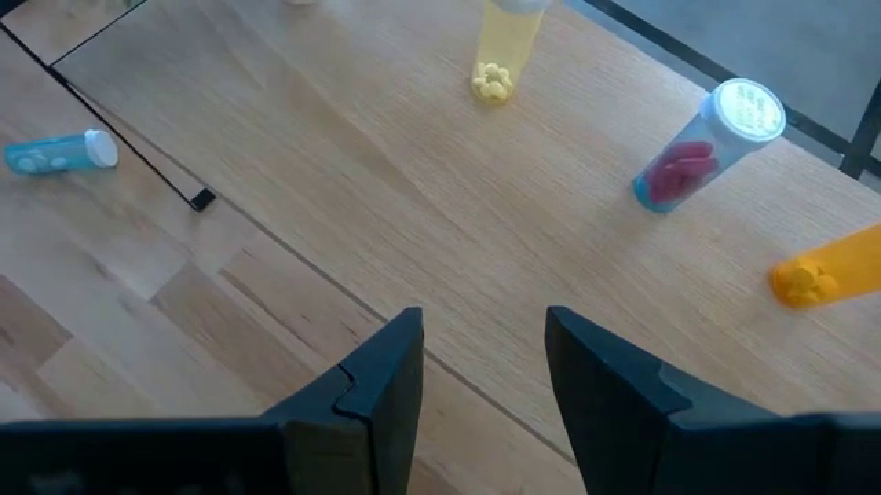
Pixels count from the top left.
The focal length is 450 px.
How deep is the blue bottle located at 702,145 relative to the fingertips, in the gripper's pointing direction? 7.1 cm
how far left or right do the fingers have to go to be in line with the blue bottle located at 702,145 right: 8.3 cm
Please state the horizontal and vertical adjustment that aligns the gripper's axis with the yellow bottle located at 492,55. right: 0.8 cm, then up: 6.7 cm
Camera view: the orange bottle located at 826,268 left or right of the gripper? right
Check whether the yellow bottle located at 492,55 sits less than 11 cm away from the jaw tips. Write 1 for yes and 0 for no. 0
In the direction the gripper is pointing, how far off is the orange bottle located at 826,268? 6.7 cm
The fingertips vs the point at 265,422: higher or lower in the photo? higher
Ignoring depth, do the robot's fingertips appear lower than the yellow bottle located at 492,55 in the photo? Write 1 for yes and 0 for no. 1
